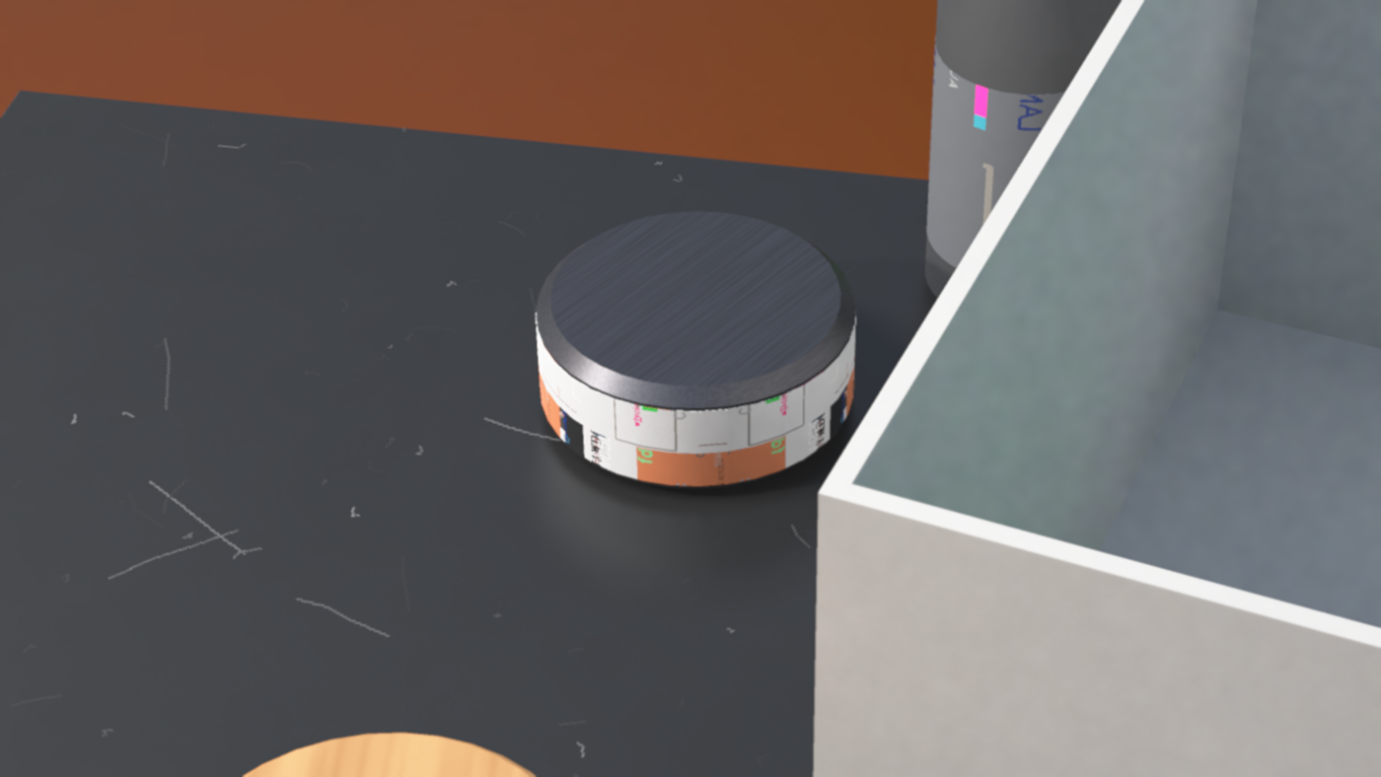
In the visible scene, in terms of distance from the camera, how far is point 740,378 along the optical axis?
71.7 centimetres

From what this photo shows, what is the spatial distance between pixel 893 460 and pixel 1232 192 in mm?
294

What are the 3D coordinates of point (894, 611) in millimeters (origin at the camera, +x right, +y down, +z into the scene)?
(35, 39, 486)

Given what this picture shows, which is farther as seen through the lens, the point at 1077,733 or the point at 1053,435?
the point at 1053,435

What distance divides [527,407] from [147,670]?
13.3 centimetres

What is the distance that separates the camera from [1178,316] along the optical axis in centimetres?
73.4

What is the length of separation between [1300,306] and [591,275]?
197 mm

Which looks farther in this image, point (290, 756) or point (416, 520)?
point (416, 520)

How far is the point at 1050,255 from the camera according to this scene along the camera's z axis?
576 millimetres

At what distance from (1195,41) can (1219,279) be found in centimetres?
13.1

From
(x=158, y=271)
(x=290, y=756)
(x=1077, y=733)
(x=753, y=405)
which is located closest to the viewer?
(x=1077, y=733)

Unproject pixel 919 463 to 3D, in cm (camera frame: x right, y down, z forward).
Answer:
(4.2, 1.4, 51.9)

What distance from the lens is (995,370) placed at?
1.826 feet

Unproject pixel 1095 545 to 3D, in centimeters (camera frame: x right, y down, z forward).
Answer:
(10.1, 3.9, 70.5)

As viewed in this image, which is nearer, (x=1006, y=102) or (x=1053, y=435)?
(x=1053, y=435)

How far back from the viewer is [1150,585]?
18.02 inches

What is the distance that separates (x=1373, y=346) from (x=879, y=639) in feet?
1.076

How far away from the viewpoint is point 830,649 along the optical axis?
49.8 centimetres

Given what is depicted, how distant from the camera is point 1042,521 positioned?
2.085 ft

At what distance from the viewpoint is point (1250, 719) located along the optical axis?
466mm

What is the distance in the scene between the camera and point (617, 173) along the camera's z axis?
852 mm

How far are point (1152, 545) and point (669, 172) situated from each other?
0.214 metres

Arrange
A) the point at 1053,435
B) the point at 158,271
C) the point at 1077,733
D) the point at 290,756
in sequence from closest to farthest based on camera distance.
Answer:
1. the point at 1077,733
2. the point at 290,756
3. the point at 1053,435
4. the point at 158,271
